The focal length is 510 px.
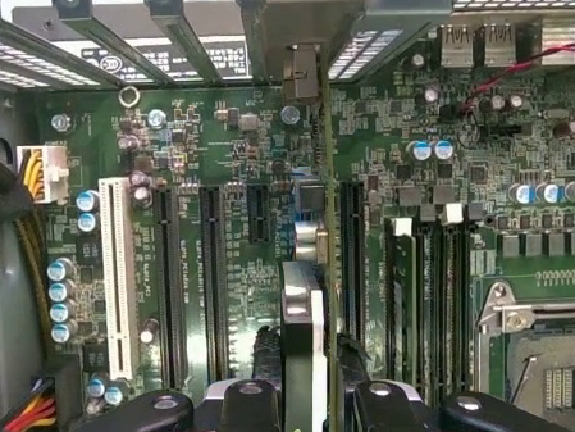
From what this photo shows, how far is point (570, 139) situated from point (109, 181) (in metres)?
0.203

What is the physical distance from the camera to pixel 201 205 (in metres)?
0.221

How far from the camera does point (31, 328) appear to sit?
0.219 meters

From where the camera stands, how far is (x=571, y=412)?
239 mm

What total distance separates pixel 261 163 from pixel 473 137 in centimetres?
9.5

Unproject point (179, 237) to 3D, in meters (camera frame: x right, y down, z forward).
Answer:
(-0.048, 0.009, 0.223)

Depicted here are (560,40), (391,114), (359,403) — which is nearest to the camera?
(359,403)

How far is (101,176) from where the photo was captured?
0.219 metres

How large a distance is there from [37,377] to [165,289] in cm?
6.1

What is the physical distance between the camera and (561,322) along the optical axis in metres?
0.234

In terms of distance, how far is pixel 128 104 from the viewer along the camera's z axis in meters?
0.215

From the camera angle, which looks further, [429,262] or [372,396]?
[429,262]

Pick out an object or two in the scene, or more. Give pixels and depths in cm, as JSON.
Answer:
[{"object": "gpu", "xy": [305, 360], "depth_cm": 13.6}, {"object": "CPU socket", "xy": [562, 360], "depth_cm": 23.5}, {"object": "motherboard", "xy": [218, 136], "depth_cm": 21.9}]

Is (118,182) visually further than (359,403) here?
Yes

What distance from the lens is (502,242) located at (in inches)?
8.82

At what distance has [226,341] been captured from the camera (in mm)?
229

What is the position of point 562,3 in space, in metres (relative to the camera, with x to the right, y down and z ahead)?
(0.099, -0.077, 0.179)

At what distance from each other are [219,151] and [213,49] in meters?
0.073
